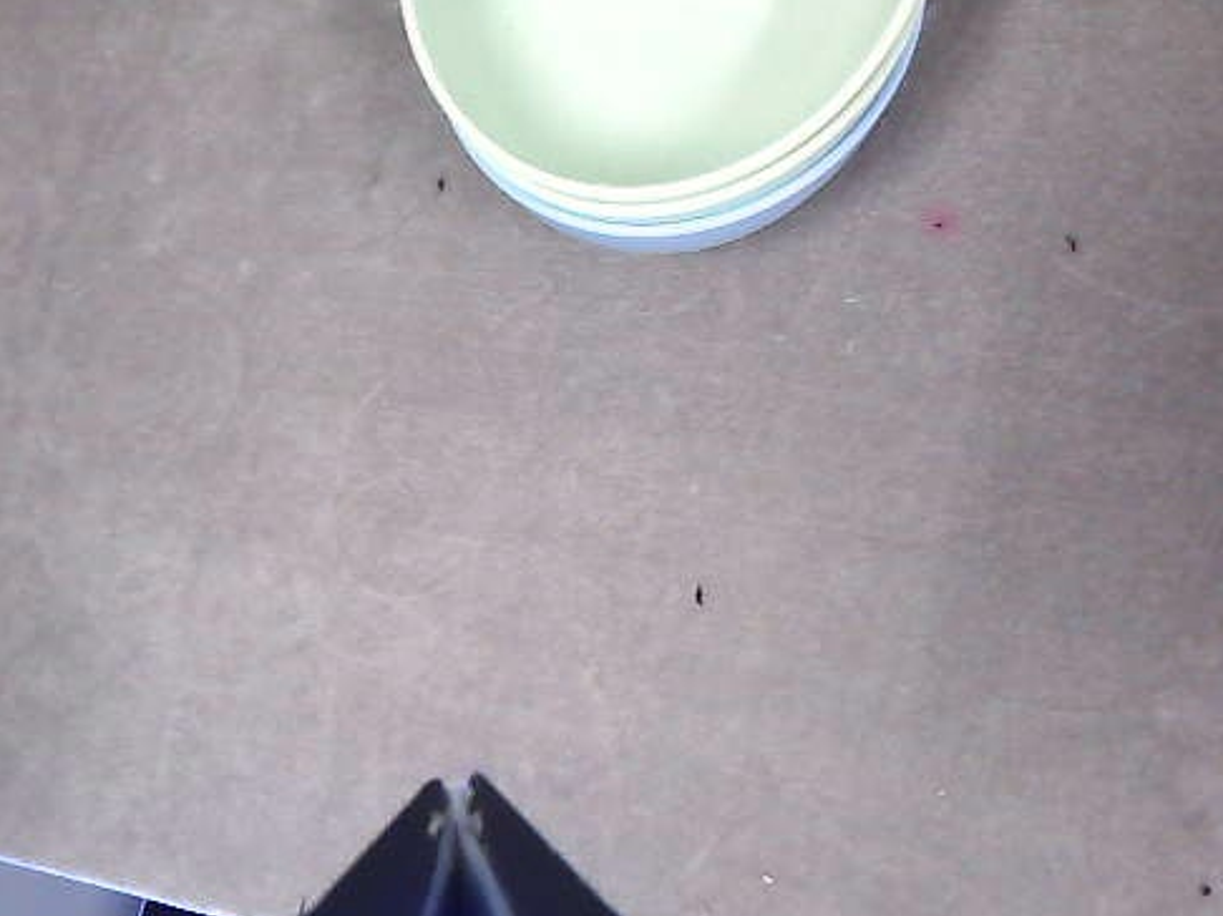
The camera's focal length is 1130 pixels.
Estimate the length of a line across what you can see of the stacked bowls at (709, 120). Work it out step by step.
Physical size ≈ 11.3 cm
Edges: (449, 120), (876, 120)
Size in the image = 876 - 449 = 427 px
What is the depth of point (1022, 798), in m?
0.32
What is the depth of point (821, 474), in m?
0.35
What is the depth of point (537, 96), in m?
0.36
